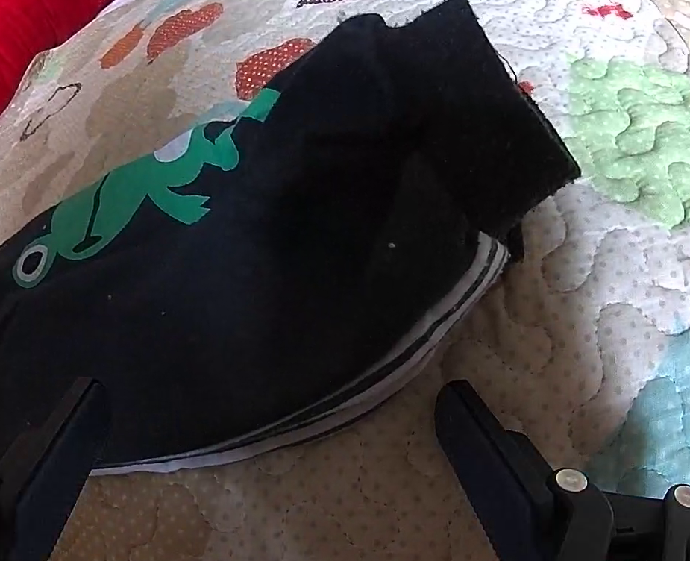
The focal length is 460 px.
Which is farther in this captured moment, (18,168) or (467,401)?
(18,168)

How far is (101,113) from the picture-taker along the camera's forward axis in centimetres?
32.9

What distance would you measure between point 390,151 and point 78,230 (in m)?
0.181

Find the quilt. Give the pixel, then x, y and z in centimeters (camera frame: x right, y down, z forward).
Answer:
(653, 310), at (8.7, 0.9, 10.7)

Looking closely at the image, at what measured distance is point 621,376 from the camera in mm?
104

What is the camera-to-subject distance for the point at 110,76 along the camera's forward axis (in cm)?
38.2

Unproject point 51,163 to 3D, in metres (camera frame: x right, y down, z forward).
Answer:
(-0.247, -0.099, 0.322)

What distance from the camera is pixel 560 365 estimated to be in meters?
0.112

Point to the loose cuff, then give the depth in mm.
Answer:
[496, 101], 92 mm

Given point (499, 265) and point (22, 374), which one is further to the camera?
point (22, 374)

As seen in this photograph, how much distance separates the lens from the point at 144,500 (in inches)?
5.21

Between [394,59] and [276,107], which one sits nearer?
[394,59]

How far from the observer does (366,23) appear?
11.3 cm

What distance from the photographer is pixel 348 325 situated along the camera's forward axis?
0.365 ft

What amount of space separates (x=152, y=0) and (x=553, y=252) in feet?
1.943

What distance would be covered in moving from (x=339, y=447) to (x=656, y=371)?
9.0 centimetres

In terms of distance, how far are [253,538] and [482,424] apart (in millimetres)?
74

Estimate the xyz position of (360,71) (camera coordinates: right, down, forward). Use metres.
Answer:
(0.005, -0.054, 0.111)

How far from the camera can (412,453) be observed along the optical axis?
0.115 m
